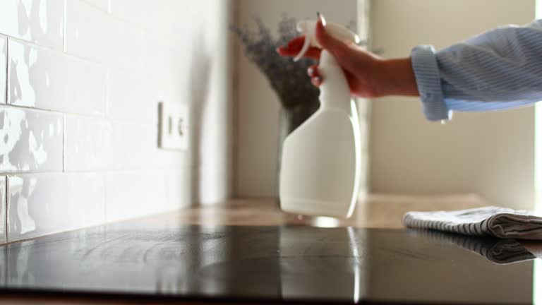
- Depth estimate for the ribbed cuff @ (429, 83), please. Roughly is fine.
- 120 cm
- Depth estimate for the outlet cover plate @ (173, 126), please. Roughly is fine.
- 141 cm
- Tell me the distance from the viewpoint to the white spray bottle @ (323, 142). Roughly is fine.
- 117 cm
- The dried lavender bouquet @ (280, 65) or the spray nozzle @ (329, 28), which one's closer?
- the spray nozzle
- Which is farther away in this picture, point (341, 51) or point (15, 236)?
- point (341, 51)
- Need the farther of point (178, 42) and point (53, 187) from the camera.
- point (178, 42)
- How far is the ribbed cuff @ (429, 83) to the spray nozzle @ (329, 28)? Roughly is fine.
- 16 cm
